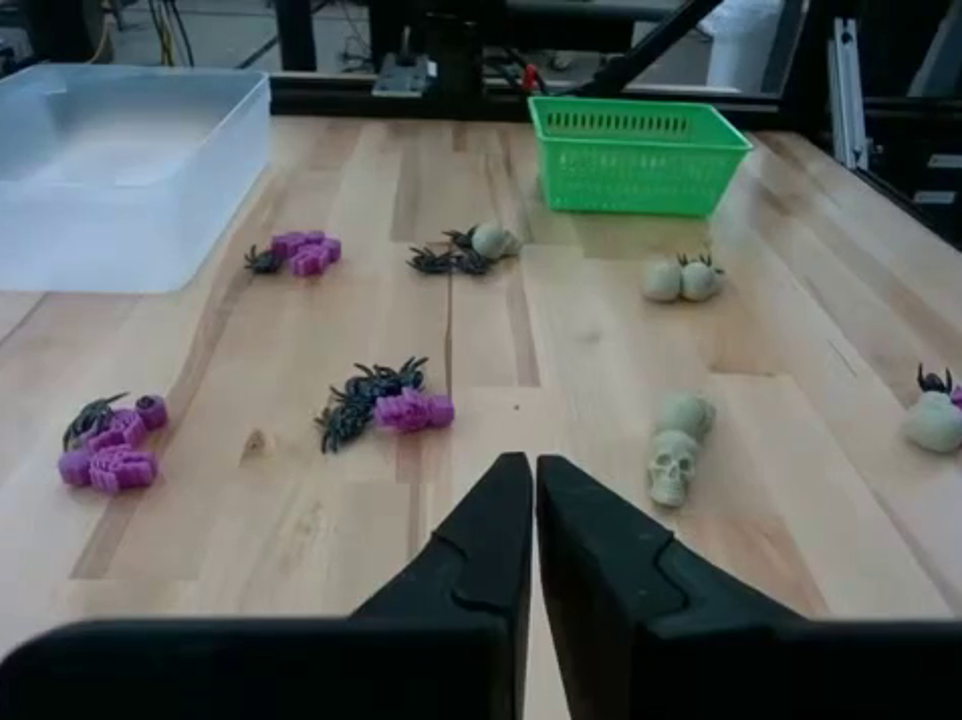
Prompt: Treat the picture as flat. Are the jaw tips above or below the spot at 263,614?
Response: Above.

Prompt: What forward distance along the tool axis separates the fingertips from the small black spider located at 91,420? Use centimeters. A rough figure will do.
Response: 15 cm.

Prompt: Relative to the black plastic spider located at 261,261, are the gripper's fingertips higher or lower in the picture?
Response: Lower.

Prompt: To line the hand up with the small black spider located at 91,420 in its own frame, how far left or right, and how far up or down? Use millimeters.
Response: Left by 172 mm, then down by 58 mm.

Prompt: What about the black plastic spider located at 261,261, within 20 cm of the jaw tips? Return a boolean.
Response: False

